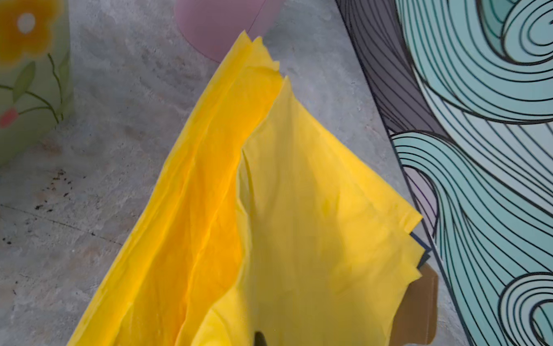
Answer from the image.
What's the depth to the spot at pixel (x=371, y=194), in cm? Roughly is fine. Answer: Its depth is about 25 centimetres.
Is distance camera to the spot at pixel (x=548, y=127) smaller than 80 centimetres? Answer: yes
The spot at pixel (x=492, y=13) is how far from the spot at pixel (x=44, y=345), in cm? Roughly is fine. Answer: Close to 55 centimetres.
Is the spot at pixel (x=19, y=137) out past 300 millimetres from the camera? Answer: no
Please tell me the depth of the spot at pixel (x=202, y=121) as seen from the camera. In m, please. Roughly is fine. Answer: Depth: 0.16 metres.
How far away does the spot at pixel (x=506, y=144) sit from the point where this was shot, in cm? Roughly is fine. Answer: 38 centimetres or so.
